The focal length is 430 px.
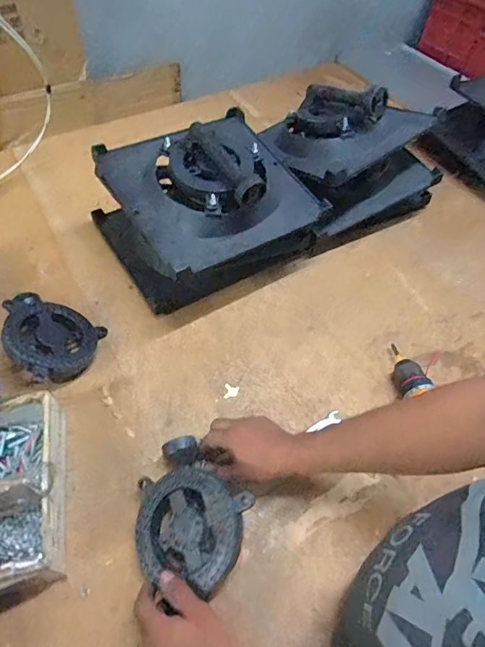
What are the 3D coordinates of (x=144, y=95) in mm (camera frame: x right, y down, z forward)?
(-257, -597, 1118)

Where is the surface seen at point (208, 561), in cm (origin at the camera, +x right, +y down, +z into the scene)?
(-3.8, 26.4, 47.3)

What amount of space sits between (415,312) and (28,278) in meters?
0.719

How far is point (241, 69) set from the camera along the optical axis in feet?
6.258

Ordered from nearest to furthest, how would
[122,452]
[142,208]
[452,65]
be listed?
[122,452], [142,208], [452,65]

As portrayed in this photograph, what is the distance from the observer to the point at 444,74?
4.790 feet

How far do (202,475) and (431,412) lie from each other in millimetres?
272

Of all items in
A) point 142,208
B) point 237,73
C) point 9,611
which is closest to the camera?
point 9,611

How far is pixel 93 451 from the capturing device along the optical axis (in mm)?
598

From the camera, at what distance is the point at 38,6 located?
0.860 meters

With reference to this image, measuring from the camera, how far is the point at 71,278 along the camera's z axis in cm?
79.5

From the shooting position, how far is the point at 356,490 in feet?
1.909

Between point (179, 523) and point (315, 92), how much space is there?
2.518 ft

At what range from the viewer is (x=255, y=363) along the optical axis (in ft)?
2.294

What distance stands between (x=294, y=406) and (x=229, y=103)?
3.052ft

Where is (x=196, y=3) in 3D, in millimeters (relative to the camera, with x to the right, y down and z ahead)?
(-175, -1214, 1624)

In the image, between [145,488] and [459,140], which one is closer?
[145,488]

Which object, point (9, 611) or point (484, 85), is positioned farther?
point (484, 85)

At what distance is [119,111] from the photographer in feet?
3.662

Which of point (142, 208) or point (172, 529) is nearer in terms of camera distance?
point (172, 529)

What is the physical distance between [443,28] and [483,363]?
3.935 feet

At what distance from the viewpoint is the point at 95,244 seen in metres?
0.848

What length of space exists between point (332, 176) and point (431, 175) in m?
0.276
